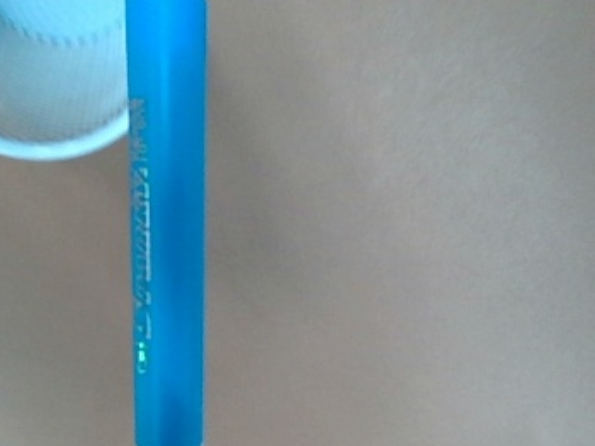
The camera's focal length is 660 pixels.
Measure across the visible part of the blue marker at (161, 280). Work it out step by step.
True size ≈ 1.3 cm
Endpoints: (133, 280), (203, 280)
Size in pixels = 203 − 133 = 70 px
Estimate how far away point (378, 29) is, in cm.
29.0
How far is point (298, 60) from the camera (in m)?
0.297
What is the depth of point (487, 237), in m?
0.370
